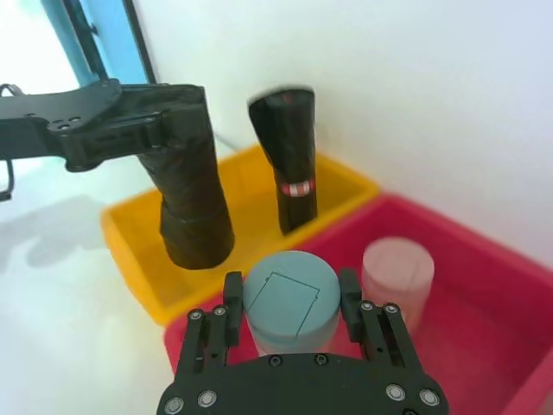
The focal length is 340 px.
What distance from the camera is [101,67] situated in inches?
59.19

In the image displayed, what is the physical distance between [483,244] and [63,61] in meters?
1.840

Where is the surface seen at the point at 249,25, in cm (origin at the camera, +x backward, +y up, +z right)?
(-42.0, 22.7, -3.6)

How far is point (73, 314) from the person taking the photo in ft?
1.154

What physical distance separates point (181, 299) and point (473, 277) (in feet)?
0.886

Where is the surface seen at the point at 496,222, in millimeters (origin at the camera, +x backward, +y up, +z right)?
(-269, -12, 175)

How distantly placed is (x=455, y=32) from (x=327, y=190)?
0.206 m

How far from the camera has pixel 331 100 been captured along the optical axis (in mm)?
362

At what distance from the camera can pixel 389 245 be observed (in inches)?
10.20

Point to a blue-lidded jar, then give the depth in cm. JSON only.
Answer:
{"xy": [290, 297], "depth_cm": 15.1}

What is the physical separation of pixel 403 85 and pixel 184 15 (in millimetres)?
427

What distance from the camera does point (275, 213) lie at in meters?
0.435

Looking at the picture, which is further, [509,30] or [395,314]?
[509,30]

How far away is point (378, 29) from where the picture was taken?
0.918 ft

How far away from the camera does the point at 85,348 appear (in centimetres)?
32.0

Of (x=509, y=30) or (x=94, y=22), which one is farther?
(x=94, y=22)

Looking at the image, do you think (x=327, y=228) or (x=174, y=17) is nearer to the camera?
(x=327, y=228)

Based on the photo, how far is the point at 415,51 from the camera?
0.861 feet
